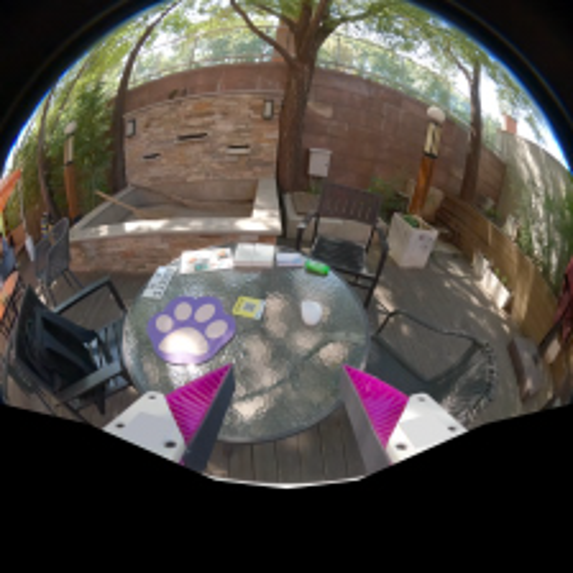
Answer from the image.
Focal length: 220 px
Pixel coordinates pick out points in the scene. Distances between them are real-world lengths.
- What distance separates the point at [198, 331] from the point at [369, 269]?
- 2.04 meters
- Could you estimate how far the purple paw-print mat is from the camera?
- 0.61 meters
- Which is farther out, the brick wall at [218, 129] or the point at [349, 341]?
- the brick wall at [218, 129]
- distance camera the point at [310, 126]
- 2.77 meters
